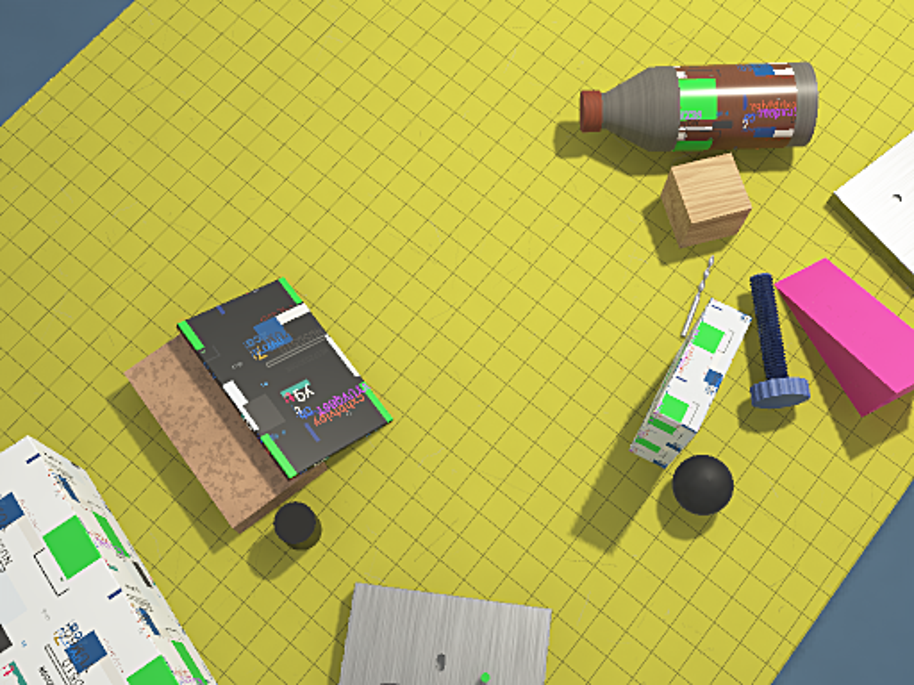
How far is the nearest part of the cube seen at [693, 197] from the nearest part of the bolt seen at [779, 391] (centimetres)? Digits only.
4.1

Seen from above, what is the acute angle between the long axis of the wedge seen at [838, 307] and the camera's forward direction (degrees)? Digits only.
27

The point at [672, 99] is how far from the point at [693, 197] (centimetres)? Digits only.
7.1

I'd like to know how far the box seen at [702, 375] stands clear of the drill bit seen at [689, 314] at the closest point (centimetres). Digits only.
1.0

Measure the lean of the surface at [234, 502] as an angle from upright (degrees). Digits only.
90

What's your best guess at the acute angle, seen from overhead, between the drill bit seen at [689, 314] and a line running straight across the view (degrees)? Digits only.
67

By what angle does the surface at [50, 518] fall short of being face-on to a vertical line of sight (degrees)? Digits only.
0

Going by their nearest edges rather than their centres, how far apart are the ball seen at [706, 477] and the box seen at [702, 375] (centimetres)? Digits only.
0.5

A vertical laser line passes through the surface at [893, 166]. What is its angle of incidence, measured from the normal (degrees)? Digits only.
0

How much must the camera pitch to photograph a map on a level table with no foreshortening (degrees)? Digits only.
18

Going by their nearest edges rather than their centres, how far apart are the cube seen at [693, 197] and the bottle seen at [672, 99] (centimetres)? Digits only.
1.4

